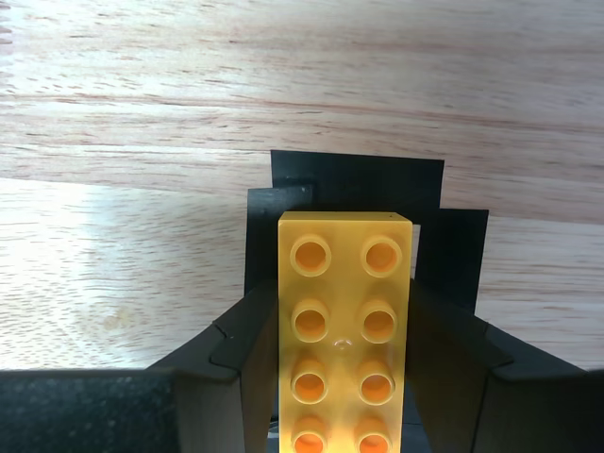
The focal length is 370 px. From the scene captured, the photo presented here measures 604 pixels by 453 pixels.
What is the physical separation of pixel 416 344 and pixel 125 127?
0.099 meters

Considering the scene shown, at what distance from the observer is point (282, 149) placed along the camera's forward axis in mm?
106

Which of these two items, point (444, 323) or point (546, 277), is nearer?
point (444, 323)

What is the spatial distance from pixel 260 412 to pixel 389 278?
0.135 feet

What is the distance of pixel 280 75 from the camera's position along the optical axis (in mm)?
102

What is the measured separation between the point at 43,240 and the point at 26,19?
0.063m

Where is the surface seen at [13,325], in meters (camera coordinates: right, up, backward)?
(-0.096, -0.032, -0.120)

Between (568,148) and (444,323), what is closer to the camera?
(444,323)

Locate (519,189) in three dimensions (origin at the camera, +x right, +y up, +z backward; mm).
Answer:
(60, 11, -104)

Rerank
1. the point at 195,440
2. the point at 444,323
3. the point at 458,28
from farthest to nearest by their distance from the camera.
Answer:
the point at 458,28 → the point at 444,323 → the point at 195,440

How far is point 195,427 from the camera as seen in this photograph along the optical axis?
40mm

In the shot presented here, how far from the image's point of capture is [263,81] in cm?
10.3

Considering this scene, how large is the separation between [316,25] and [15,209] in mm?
105

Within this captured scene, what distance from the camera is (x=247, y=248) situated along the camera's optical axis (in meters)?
0.112

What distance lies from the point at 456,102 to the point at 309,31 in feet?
0.146

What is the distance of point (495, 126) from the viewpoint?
102 mm

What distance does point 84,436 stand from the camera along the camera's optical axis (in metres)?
0.036

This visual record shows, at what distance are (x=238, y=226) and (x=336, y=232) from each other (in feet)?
0.114

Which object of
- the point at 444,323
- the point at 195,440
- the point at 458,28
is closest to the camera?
the point at 195,440

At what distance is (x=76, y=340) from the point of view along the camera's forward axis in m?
0.120

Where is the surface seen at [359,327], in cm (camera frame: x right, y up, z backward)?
(1.2, -2.4, -9.0)

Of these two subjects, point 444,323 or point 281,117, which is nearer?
point 444,323

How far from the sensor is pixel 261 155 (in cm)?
10.7
